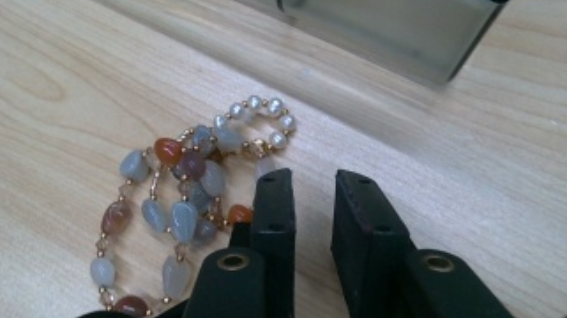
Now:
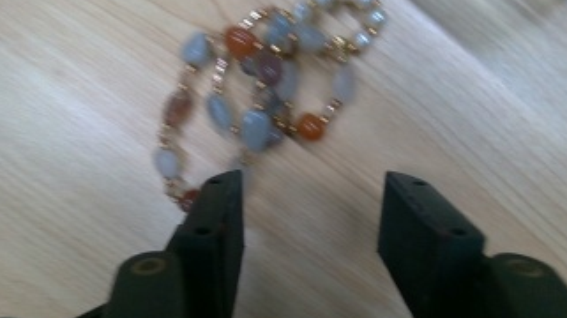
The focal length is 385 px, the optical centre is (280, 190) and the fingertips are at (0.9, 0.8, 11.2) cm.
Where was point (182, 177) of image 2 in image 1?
[120, 286]
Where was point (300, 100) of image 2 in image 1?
[230, 196]
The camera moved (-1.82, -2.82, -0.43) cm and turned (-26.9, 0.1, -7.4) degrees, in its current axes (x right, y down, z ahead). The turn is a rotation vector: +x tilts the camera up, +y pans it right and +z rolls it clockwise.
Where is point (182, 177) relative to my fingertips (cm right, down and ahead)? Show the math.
Match in image 1: (120, 286)
Lens distortion: small
Corrected for the turn = (120, 286) rotated by (26.9, -0.1, 7.4) degrees = (119, 80)
Shift in y = 80 − 177 = -97 px
Pixels from centre = 80 − 190 = -110 px
Depth = (focal length × move down − pixels from centre × move ahead) ÷ shift = (385 × (-2.82) − (-110) × (-0.43)) ÷ (-97) = (-1085.7 − 47.3) ÷ (-97) = -1133 ÷ (-97) = 11.7 cm
Right of the camera = (x − centre x) × depth ÷ focal length = (182 − 280) × 11.7 ÷ 385 = -3.0 cm
Down from the camera = (y − centre y) × depth ÷ focal length = (177 − 190) × 11.7 ÷ 385 = -0.4 cm
Offset = (right, down, depth) − fingertips = (-3.0, -0.4, 11.7) − (0.9, 0.8, 11.2) = (-3.9, -1.2, 0.5) cm
Would closing now pinch that exact spot? maybe
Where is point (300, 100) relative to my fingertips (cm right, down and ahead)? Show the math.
Match in image 1: (230, 196)
Lens distortion: small
Corrected for the turn = (230, 196) rotated by (26.9, -0.1, 7.4) degrees = (236, -5)
Shift in y = -5 − 100 = -105 px
Pixels from centre = -5 − 190 = -195 px
Depth = (focal length × move down − pixels from centre × move ahead) ÷ shift = (385 × (-2.82) − (-195) × (-0.43)) ÷ (-105) = (-1085.7 − 83.85) ÷ (-105) = -1169.55 ÷ (-105) = 11.1 cm
Right of the camera = (x − centre x) × depth ÷ focal length = (300 − 280) × 11.1 ÷ 385 = 0.6 cm
Down from the camera = (y − centre y) × depth ÷ focal length = (100 − 190) × 11.1 ÷ 385 = -2.6 cm
Offset = (right, down, depth) − fingertips = (0.6, -2.6, 11.1) − (0.9, 0.8, 11.2) = (-0.3, -3.4, -0.1) cm
Would closing now pinch that exact spot? no
